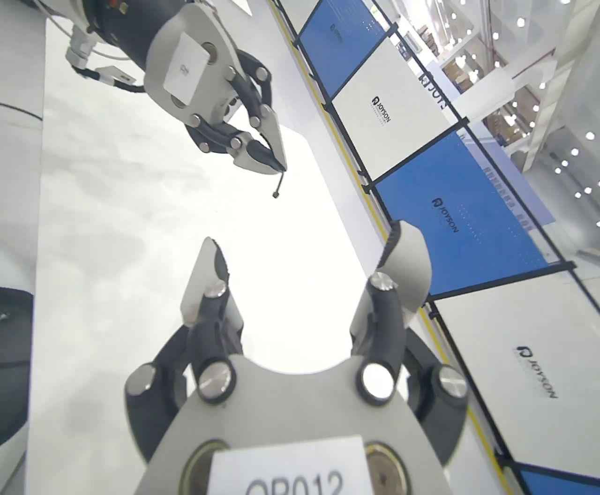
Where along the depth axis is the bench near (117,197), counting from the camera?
Approximately 27.1 cm.
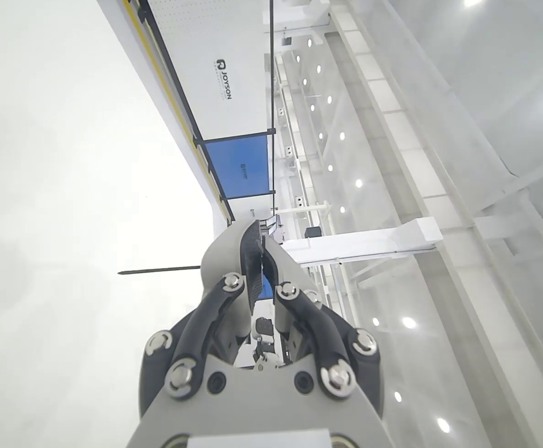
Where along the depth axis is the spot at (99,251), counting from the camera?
Approximately 22.8 cm.
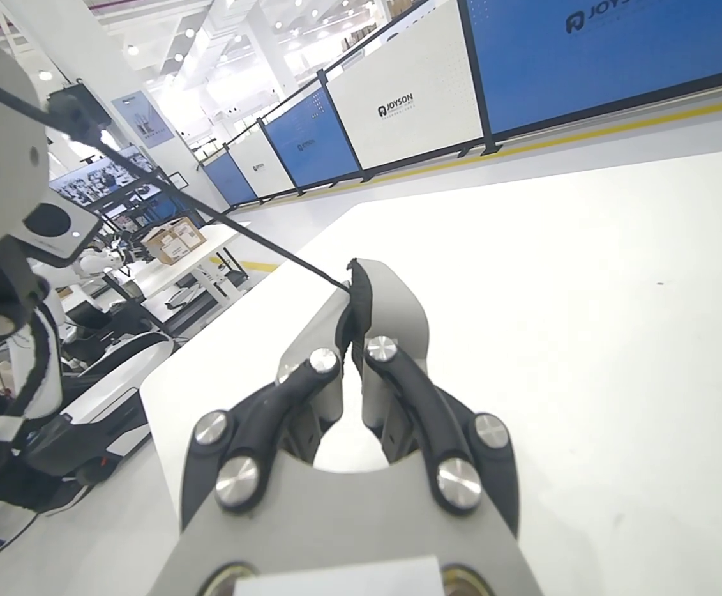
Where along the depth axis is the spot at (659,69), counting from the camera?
Approximately 144.3 cm.
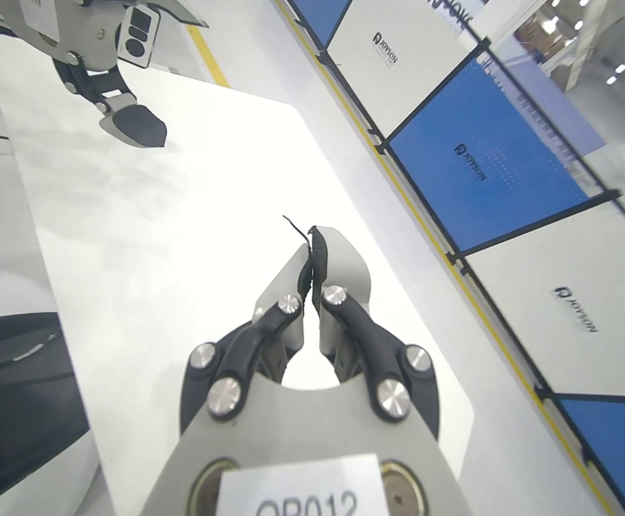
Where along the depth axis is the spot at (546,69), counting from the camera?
Approximately 160.5 cm.
